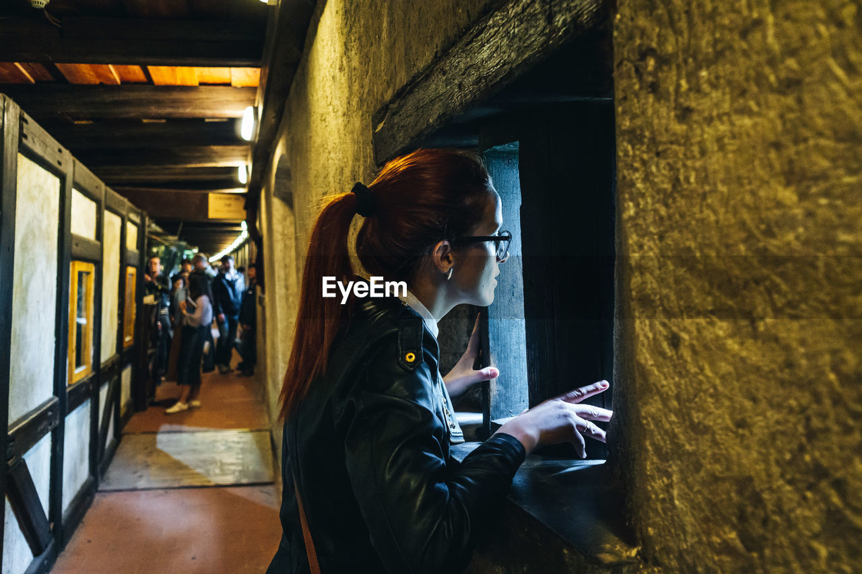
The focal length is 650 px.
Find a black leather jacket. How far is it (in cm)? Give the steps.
Pixel: (386, 457)
Opposite edges: (373, 300), (394, 571)
Apparent size = √((394 - 373)² + (571 - 300)²) = 272 px
Physical size ≈ 38.5 cm
Distance from the camera = focal length × physical size / apparent size = 650 × 38.5 / 272 = 92.0 cm
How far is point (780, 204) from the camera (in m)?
0.668
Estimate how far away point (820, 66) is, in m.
0.641
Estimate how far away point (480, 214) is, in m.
1.104
